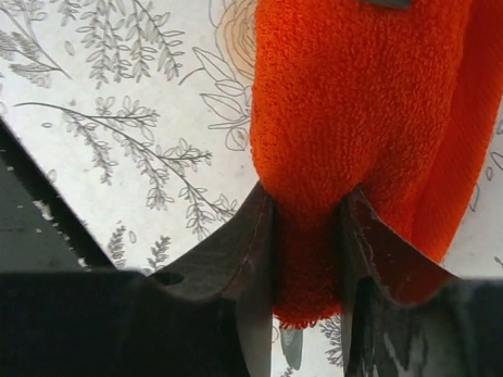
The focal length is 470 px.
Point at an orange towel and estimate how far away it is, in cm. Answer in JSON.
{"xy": [381, 78], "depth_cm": 11.9}
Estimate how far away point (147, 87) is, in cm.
18.1
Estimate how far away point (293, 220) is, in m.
0.123
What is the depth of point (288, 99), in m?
0.117
